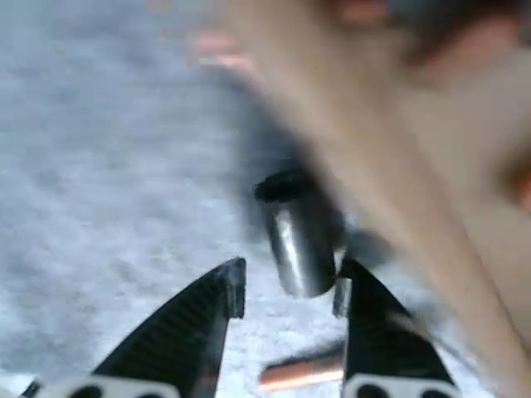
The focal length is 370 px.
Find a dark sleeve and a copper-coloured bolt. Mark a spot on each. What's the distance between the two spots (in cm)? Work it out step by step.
Dark sleeve: pixel (298, 240), depth: about 10.5 cm
Copper-coloured bolt: pixel (300, 373), depth: about 15.5 cm
Difference in the image plane: about 6.0 cm
Depth difference = 15.5 - 10.5 = 5.0 cm
Distance = sqrt(difference in the image plane^2 + depth difference^2) = sqrt(6.0^2 + 5.0^2) = 7.8 cm
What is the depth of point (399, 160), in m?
0.098
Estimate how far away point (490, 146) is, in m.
0.092
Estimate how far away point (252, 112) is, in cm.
9.7
